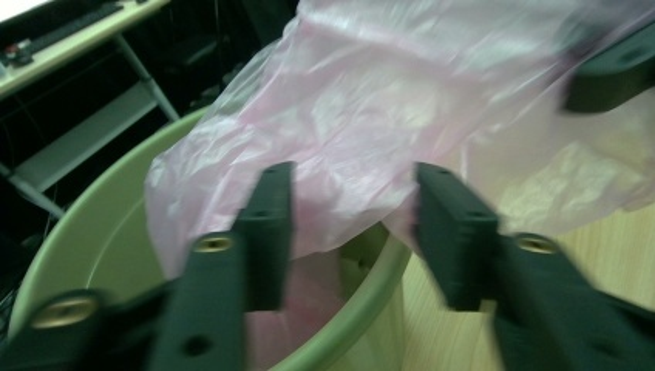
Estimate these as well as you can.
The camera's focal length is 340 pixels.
(1) I need to know: is the spot at x=648, y=218 nearer the camera than the spot at x=40, y=112 is? True or false?
Solution: true
(2) How do the spot at x=518, y=215 and the spot at x=454, y=201 compare, which is closer to the camera?
Solution: The spot at x=454, y=201 is closer to the camera.
(3) is the camera less than 10 inches away from the spot at x=471, y=135
True or false?
Solution: true
